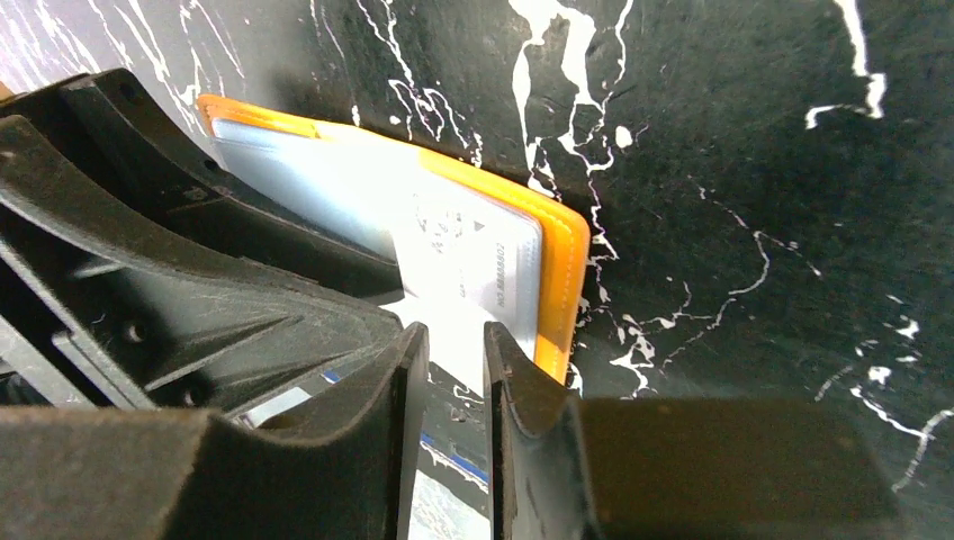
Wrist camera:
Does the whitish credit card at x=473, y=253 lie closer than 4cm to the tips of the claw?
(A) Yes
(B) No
(A)
